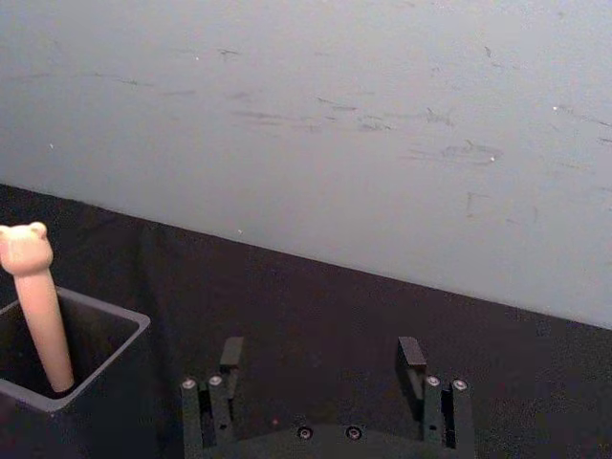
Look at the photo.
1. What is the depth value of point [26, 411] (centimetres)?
~13.3cm
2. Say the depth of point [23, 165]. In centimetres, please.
~55.0cm
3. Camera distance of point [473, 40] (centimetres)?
~32.1cm
